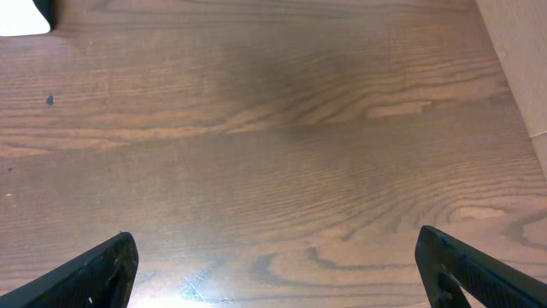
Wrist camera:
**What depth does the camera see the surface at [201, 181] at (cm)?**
39.4

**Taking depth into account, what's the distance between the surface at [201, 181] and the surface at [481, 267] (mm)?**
361

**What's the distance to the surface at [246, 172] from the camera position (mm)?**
403

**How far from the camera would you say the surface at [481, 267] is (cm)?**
6.7

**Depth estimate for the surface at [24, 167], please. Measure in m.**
0.379

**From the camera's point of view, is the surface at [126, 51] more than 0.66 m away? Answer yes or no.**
no

